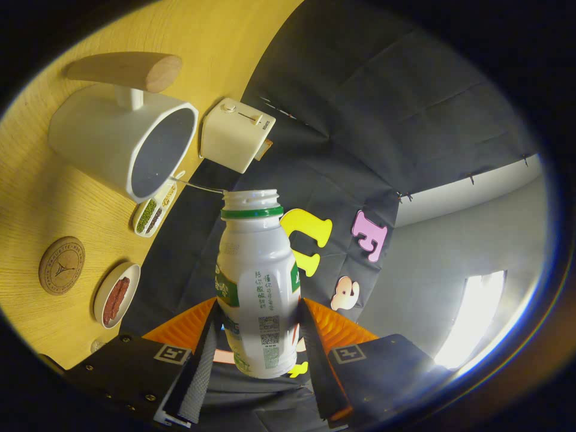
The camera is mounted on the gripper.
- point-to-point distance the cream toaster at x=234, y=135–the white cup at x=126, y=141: 0.458 m.
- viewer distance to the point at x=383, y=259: 1.432 m.
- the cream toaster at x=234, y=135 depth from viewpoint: 0.466 m.
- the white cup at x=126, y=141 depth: 0.061 m.
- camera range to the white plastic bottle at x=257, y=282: 0.101 m.
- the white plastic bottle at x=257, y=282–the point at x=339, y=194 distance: 1.261 m.
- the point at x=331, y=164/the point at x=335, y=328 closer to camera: The point at x=335, y=328.
